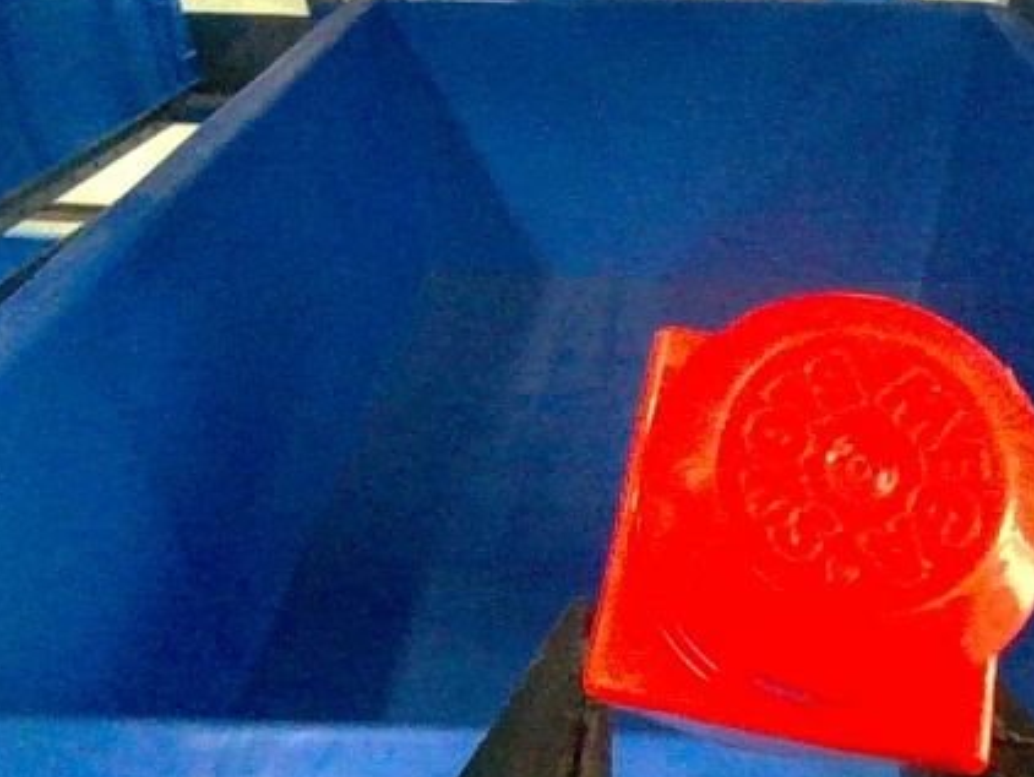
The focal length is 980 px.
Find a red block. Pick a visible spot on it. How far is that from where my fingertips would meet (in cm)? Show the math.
Where the fingertips would meet: at (751, 633), depth ~ 10.1 cm
Red block: at (831, 528), depth ~ 6.8 cm
Forward = object depth - fingertip depth = 6.8 - 10.1 = -3.3 cm
Right of the fingertips ~ 0.3 cm
Down from the fingertips ~ -1.5 cm
Total distance = sqrt(forward**2 + right**2 + down**2) = sqrt((-3.3)**2 + 0.3**2 + (-1.5)**2) = 3.6 cm
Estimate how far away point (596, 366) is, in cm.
54.3
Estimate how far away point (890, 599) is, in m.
0.062
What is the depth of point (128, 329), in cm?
28.9
